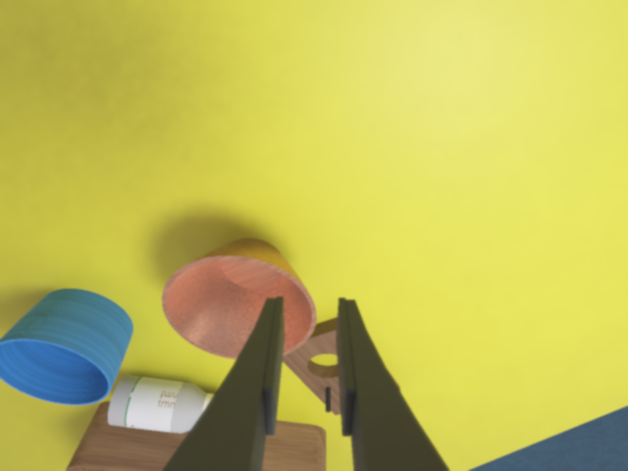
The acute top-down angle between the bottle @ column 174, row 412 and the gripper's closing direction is 10 deg.
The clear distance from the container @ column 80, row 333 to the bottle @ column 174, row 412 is 27 mm.
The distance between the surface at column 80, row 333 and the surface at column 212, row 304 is 99 mm.
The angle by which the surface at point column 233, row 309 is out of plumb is 28 deg.
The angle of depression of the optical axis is 53 deg.
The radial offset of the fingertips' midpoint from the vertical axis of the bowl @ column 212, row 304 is 110 mm.
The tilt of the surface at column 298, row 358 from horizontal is 0 deg.
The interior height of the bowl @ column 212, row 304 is 47 mm.
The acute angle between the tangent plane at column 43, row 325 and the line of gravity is 4 deg.
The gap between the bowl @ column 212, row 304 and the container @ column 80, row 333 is 73 mm.
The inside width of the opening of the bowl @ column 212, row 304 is 94 mm.
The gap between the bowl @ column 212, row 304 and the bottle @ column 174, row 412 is 119 mm.
